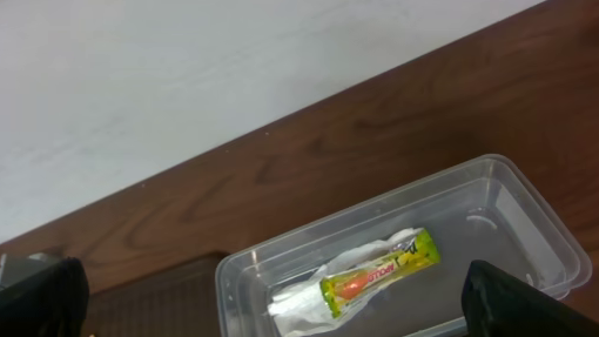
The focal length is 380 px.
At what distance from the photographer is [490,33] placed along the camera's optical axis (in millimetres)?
586

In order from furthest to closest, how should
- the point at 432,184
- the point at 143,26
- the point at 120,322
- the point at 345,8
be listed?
1. the point at 120,322
2. the point at 345,8
3. the point at 143,26
4. the point at 432,184

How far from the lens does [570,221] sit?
0.432 meters

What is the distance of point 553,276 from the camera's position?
371mm

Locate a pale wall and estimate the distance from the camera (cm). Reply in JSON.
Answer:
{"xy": [192, 49], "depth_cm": 48.4}

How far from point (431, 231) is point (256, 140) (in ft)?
0.997

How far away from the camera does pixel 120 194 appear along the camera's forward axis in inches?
26.15

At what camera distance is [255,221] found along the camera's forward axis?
0.553m

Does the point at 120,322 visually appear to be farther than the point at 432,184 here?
Yes

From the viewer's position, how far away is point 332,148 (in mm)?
573

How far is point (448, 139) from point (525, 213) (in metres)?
0.168

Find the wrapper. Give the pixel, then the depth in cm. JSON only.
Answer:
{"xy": [372, 278], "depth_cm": 43.7}

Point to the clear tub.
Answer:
(532,208)

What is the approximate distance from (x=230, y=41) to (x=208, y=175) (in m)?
0.230

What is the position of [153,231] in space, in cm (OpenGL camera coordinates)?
(-23.6, -10.2, -60.1)

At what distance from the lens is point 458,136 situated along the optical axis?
521 mm

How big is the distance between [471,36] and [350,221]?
0.367 metres

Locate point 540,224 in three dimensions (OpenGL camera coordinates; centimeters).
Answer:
(21.6, -5.0, -35.9)

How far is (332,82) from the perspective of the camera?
601 mm
